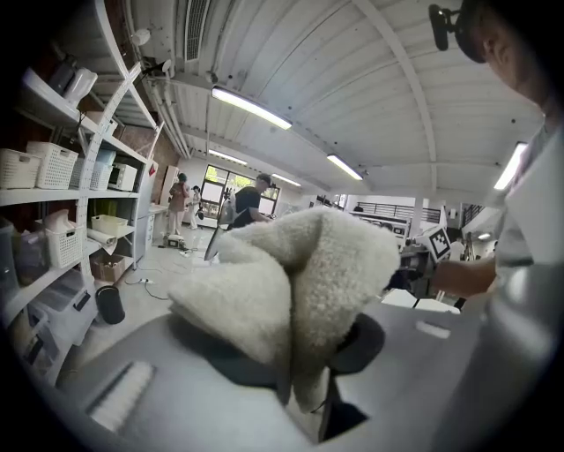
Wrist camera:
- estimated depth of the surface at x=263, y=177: 1619 mm
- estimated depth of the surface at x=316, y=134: 2328 mm
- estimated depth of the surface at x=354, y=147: 2380 mm
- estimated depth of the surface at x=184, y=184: 2637 mm
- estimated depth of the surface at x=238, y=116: 2141 mm
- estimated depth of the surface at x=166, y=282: 1293 mm
